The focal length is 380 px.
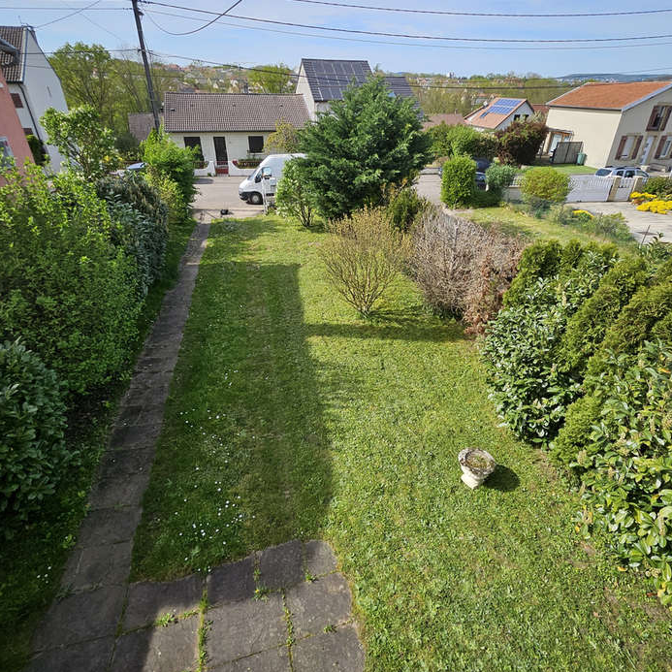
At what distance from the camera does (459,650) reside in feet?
9.80

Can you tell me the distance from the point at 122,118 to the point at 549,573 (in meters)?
50.4

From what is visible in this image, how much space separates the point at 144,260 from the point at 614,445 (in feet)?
27.6

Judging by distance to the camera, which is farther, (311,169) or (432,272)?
(311,169)

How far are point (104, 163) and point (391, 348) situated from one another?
1190 centimetres

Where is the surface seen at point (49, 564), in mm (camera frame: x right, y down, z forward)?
(-2596, 2077, 3512)

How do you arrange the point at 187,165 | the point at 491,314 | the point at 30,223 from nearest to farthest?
the point at 30,223 → the point at 491,314 → the point at 187,165

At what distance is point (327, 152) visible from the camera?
41.4ft

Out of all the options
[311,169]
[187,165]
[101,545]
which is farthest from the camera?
[187,165]

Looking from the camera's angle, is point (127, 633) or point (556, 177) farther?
point (556, 177)

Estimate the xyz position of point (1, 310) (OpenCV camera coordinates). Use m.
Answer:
(-3.67, -0.28, 4.23)

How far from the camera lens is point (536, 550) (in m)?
3.68

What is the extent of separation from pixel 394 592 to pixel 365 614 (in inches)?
12.2

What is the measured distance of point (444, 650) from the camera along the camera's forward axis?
9.81 ft

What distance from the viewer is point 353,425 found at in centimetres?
523

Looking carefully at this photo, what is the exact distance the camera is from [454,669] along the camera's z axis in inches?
114

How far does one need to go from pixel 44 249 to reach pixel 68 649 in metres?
4.19

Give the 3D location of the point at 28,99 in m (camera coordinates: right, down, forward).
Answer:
(-19.18, -14.79, 23.95)

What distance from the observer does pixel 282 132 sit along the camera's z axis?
87.6 ft

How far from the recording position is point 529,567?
11.6 ft

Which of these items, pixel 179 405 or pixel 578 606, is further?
pixel 179 405

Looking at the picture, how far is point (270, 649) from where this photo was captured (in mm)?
3014

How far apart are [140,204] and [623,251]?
13.4 meters
